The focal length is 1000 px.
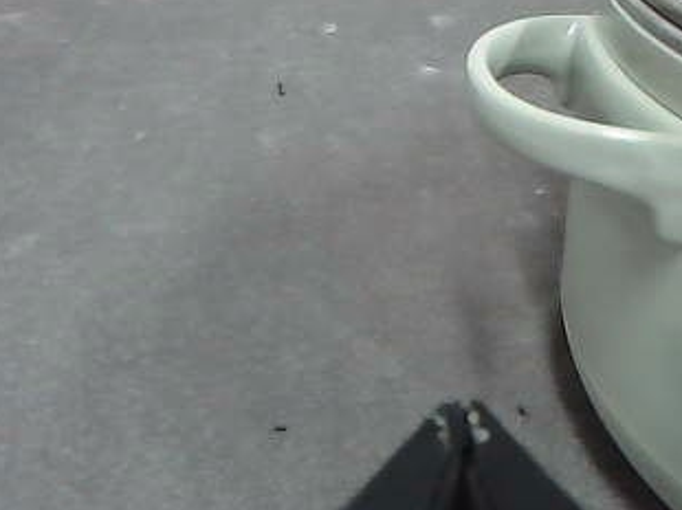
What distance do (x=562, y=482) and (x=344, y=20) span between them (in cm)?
37.3

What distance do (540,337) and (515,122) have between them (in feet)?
0.477

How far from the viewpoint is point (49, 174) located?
0.451 metres

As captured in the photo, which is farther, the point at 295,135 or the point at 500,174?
the point at 295,135

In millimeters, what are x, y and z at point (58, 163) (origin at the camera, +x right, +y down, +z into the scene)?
(-123, -40, 459)

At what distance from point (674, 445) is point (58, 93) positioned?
1.264 feet

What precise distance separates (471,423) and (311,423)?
0.612ft

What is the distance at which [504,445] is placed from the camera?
114mm

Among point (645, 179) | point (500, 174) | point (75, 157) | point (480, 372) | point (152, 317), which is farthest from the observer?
point (75, 157)

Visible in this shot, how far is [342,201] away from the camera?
1.366 feet

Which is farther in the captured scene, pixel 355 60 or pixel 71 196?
pixel 355 60

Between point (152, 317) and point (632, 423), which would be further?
point (152, 317)

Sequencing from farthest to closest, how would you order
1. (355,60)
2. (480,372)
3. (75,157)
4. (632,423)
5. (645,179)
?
1. (355,60)
2. (75,157)
3. (480,372)
4. (632,423)
5. (645,179)

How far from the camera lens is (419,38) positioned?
1.830ft

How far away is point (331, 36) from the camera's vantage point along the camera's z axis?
568 millimetres

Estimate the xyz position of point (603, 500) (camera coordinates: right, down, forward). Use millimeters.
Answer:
(73, 69, 274)

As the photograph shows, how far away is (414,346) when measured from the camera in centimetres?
33.4

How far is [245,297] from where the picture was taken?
0.364 metres

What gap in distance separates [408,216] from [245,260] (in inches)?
2.67

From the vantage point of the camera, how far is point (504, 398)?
309 millimetres

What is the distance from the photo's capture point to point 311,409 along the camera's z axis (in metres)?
0.313

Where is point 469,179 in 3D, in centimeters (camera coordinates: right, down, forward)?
(5.5, -3.3, 42.3)

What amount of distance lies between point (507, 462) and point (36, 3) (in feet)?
1.952
